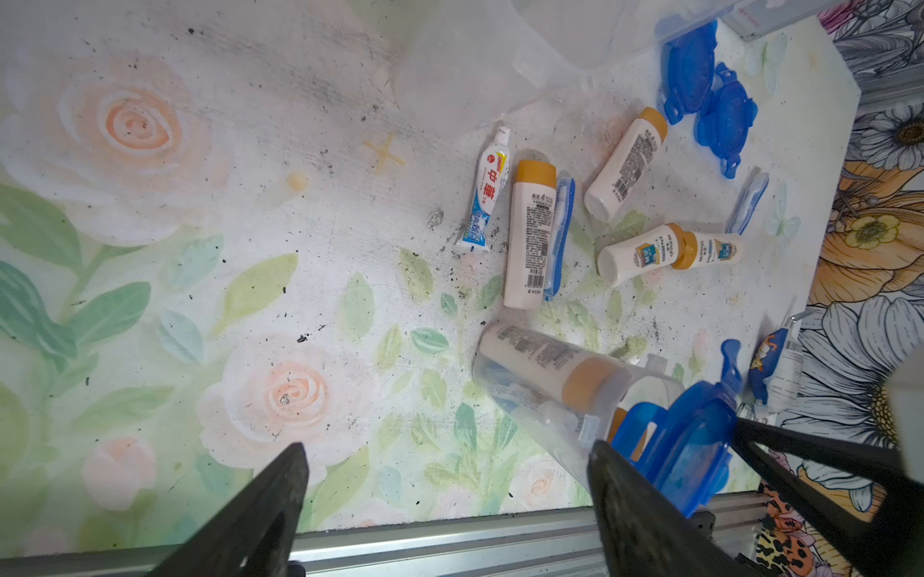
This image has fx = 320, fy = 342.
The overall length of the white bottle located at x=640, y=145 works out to 12.4 centimeters.
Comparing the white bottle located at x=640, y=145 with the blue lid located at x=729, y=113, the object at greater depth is the blue lid.
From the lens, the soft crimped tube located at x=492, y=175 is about 26.4 centimeters away.
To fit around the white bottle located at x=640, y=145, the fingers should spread 3.4 centimeters.
